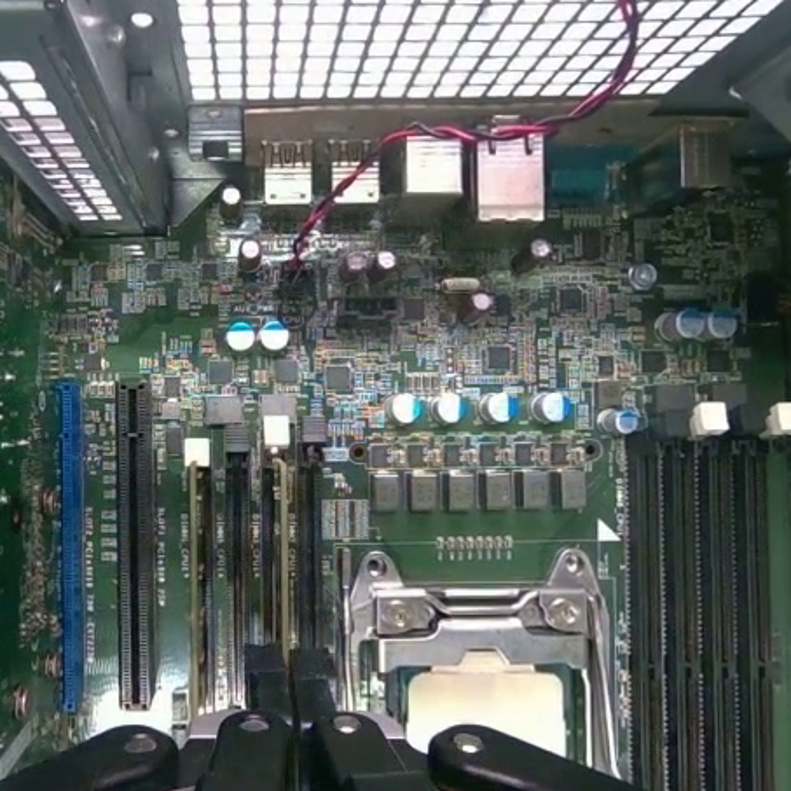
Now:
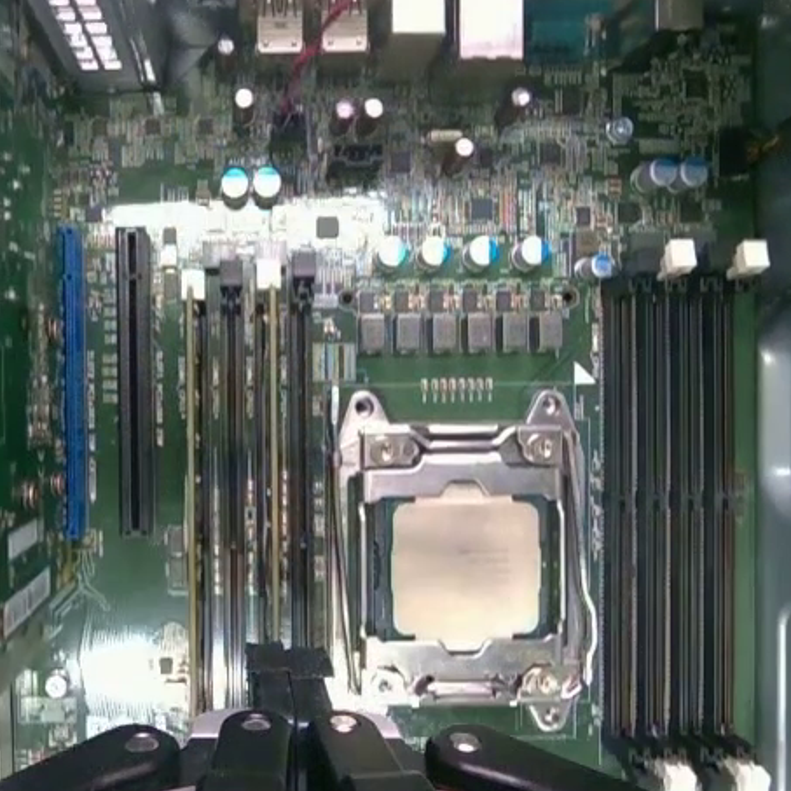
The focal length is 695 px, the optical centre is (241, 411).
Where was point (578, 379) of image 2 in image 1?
[602, 537]
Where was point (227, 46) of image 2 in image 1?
[233, 196]
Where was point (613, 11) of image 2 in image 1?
[635, 156]
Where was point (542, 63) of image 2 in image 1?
[560, 207]
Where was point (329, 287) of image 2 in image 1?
[339, 440]
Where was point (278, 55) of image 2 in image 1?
[286, 205]
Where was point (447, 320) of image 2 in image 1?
[464, 477]
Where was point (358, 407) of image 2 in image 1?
[370, 566]
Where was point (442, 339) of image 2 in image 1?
[459, 497]
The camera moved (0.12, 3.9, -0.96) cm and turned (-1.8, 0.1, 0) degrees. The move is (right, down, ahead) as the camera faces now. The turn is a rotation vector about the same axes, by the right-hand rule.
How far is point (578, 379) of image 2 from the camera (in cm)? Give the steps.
In image 1: (602, 537)
Lens distortion: small
Corrected for the turn = (602, 537) rotated by (1.8, -0.1, 0) degrees = (599, 514)
Disparity in y = 514 - 379 = 135 px
Pixels from centre = 514 - 411 = 103 px
Depth = (focal length * move down - pixels from centre * move ahead) / disparity = (695 * 3.9 - 103 * (-0.96)) / 135 = (2710.5 - (-98.88)) / 135 = 2809.38 / 135 = 20.8 cm
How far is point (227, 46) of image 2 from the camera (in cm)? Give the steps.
In image 1: (233, 196)
Lens distortion: small
Corrected for the turn = (233, 196) rotated by (1.8, -0.1, 0) degrees = (232, 172)
Disparity in y = 172 - 46 = 126 px
Pixels from centre = 172 - 411 = -239 px
Depth = (focal length * move down - pixels from centre * move ahead) / disparity = (695 * 3.9 - (-239) * (-0.96)) / 126 = (2710.5 - 229.44) / 126 = 2481.06 / 126 = 19.7 cm
